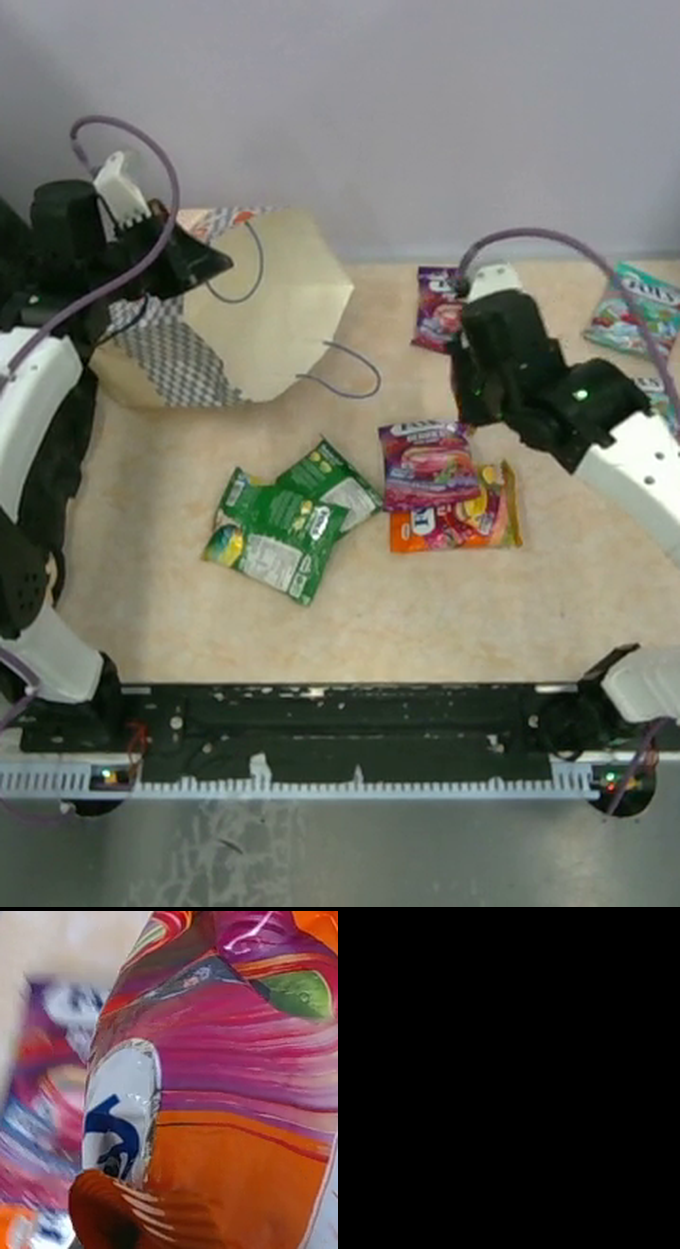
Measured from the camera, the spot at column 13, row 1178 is 14 inches away.
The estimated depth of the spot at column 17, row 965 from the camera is 15 inches.
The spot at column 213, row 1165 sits 4 inches from the camera.
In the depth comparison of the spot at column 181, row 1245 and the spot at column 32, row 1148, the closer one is the spot at column 181, row 1245.
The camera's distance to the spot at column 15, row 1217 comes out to 14 inches.
